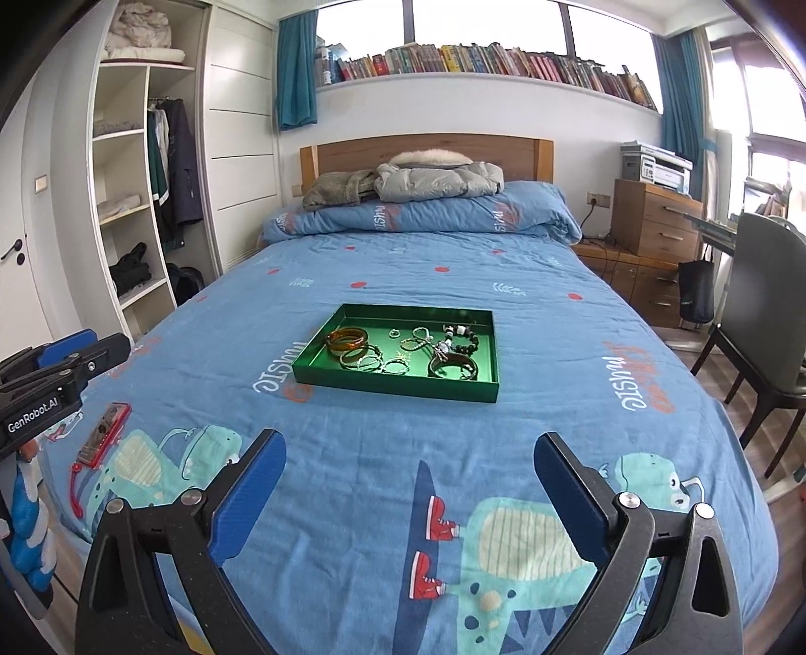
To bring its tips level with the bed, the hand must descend 19.0 centimeters.
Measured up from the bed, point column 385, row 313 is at 1.8 centimeters.
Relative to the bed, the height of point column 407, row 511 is 0.0 centimeters.
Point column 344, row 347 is 1.7 centimeters above the bed.
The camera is 28.9 centimeters above the bed.
